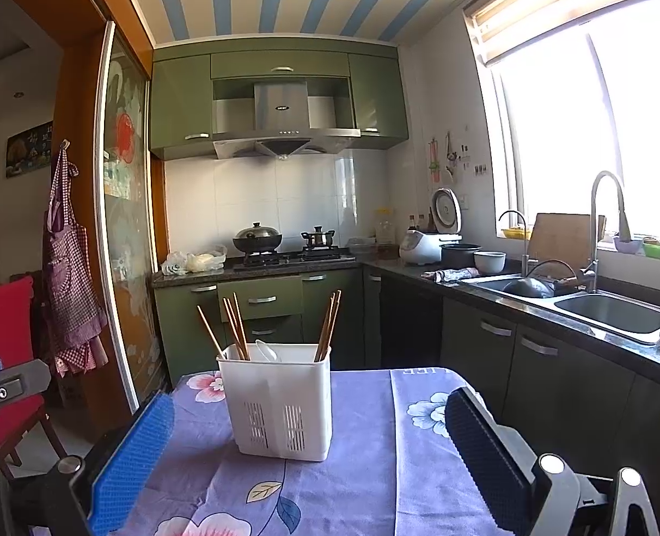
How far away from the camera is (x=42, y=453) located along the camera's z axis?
111.8 cm

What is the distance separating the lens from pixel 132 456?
7.4 centimetres

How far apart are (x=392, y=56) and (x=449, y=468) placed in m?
2.616

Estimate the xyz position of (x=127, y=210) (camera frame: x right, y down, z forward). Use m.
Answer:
(-1.067, -0.331, 1.537)

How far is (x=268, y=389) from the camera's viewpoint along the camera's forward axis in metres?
0.397

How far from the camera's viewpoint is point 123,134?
4.783ft

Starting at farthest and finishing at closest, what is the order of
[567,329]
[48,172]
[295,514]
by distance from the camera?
[48,172]
[567,329]
[295,514]

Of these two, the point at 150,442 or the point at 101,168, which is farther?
the point at 101,168

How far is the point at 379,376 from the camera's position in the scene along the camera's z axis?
2.221ft

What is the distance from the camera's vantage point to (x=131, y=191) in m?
1.606

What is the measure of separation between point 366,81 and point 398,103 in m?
0.282

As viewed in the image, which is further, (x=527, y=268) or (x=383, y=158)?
(x=383, y=158)

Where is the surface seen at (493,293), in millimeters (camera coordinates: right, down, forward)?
(535, 72, 1005)

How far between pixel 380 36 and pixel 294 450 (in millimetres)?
2595

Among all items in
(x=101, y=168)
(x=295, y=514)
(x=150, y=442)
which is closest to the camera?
(x=150, y=442)

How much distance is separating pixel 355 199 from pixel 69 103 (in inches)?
83.20

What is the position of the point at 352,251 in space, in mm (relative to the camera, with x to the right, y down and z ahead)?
(172, -126, 2562)

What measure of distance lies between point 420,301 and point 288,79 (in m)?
1.734

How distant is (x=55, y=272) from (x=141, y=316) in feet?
2.033

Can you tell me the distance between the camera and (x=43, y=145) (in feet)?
6.229

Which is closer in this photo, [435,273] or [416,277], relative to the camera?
[435,273]

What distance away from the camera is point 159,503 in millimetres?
306

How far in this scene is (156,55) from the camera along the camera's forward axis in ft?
5.707
